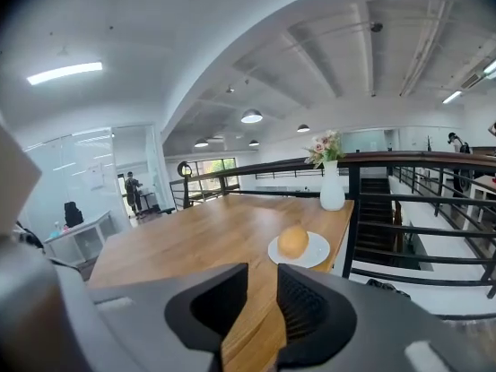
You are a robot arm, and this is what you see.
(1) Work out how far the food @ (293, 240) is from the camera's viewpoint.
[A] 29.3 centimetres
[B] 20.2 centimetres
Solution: [A] 29.3 centimetres
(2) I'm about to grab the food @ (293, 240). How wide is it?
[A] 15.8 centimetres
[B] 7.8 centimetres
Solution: [B] 7.8 centimetres
